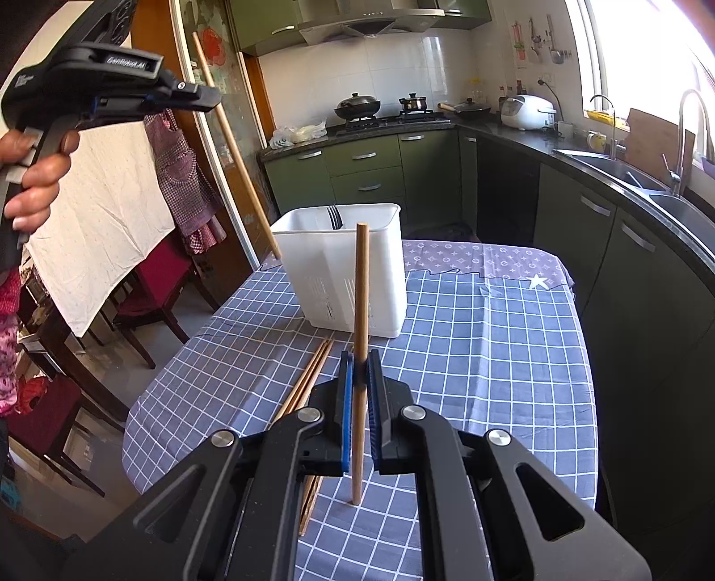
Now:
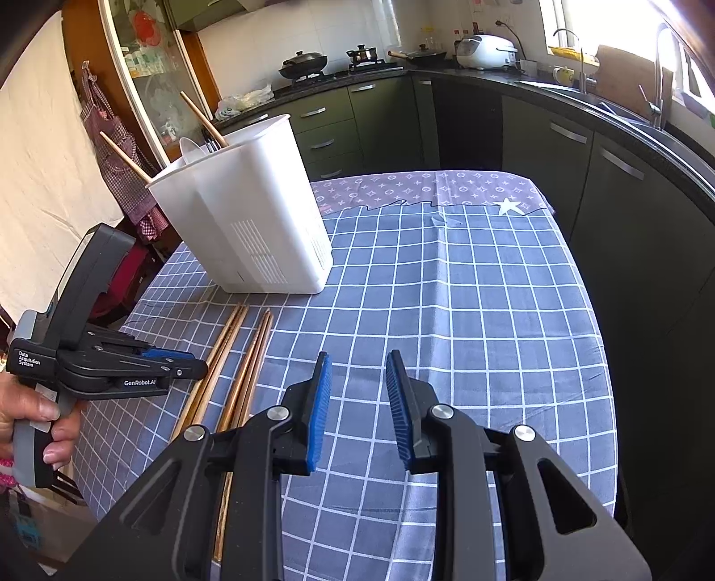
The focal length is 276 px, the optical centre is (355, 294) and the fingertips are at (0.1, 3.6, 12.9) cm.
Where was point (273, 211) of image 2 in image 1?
[383, 278]
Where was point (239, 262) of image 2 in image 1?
[339, 307]
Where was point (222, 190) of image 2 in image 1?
[345, 256]
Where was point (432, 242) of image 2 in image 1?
[479, 308]
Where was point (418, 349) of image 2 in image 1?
[467, 384]
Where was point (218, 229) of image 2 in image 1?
[330, 280]
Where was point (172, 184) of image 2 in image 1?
[302, 241]
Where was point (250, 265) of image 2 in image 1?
[347, 310]
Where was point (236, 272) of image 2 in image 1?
[328, 312]
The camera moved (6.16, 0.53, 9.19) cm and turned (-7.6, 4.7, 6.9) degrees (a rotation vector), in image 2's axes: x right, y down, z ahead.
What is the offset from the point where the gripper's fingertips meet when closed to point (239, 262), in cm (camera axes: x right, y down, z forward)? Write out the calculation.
In image 1: (339, 307)
Lens distortion: too large to triangulate
Depth ~ 24.7 cm
Right of the camera ~ -11.1 cm
Down from the camera ~ -3.1 cm
Offset = (right, down, depth) - fingertips = (-11.1, -3.1, 24.7) - (0.1, 3.6, 12.9) = (-11.2, -6.7, 11.8) cm
Would closing now pinch that exact spot? no
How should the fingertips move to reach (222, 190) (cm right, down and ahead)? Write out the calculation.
In image 1: (345, 256)
Lens distortion: too large to triangulate
Depth ~ 17.9 cm
Right of the camera ~ -10.0 cm
Down from the camera ~ -7.8 cm
Offset = (right, down, depth) - fingertips = (-10.0, -7.8, 17.9) - (0.1, 3.6, 12.9) = (-10.1, -11.4, 5.0) cm
Would closing now pinch that exact spot? no
